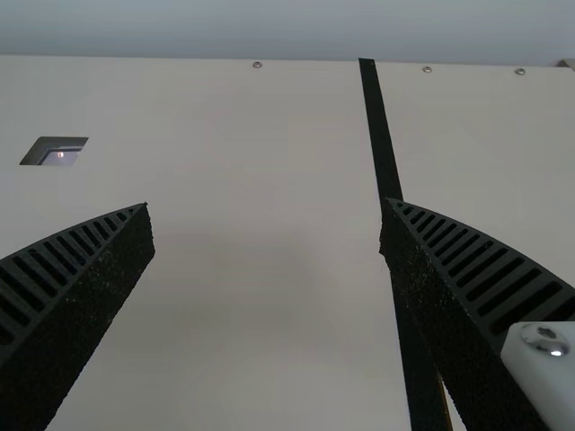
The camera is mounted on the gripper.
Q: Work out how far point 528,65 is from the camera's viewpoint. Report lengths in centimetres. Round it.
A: 58 cm
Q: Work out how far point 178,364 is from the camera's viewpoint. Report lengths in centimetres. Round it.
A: 27 cm
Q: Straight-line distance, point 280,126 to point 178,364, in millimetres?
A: 299 mm
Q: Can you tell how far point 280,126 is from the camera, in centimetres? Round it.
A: 45 cm
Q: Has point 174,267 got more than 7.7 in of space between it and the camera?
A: yep
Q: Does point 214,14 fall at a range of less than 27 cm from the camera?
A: nope
